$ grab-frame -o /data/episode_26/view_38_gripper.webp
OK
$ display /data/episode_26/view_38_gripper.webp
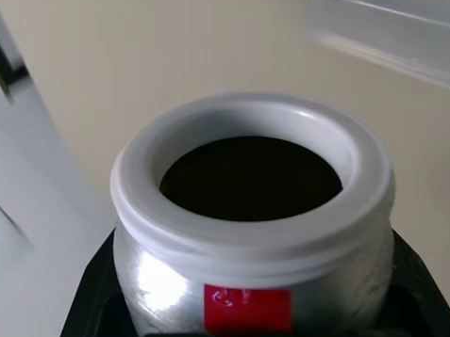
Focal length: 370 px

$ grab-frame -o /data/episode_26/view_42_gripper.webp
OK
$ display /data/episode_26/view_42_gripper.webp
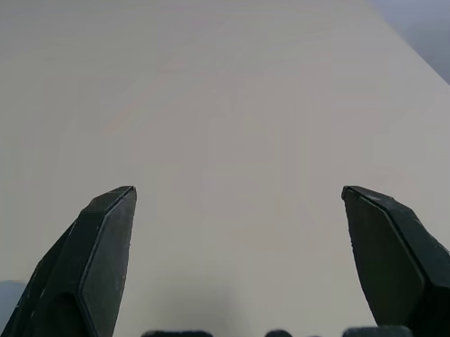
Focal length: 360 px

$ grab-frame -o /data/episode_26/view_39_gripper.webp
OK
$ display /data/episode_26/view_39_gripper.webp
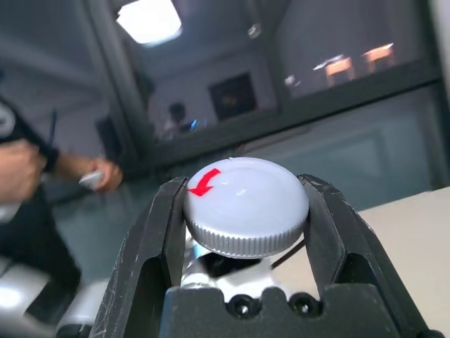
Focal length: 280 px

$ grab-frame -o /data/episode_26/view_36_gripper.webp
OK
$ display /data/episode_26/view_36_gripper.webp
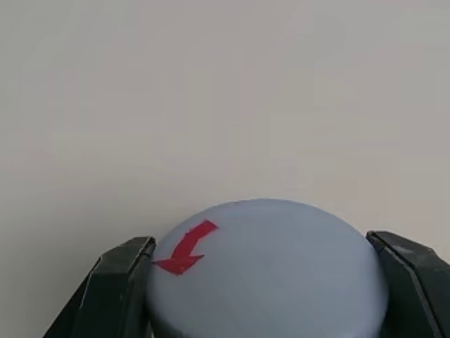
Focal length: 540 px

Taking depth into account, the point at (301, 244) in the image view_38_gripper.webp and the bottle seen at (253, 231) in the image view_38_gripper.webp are 0.8 cm apart.
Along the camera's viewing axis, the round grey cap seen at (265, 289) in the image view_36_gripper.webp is 10.1 cm out.
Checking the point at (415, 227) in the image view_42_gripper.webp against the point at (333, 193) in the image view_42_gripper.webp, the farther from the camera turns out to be the point at (333, 193) in the image view_42_gripper.webp.
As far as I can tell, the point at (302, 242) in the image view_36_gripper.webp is 11.3 cm from the camera.
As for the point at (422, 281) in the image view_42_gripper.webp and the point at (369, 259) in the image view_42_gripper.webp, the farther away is the point at (369, 259) in the image view_42_gripper.webp.
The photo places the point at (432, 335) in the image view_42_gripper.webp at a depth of 7.9 cm.
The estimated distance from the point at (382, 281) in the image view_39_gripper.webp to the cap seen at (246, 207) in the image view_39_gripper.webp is 5.6 cm.
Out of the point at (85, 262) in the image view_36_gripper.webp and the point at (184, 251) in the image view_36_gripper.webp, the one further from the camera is the point at (85, 262) in the image view_36_gripper.webp.
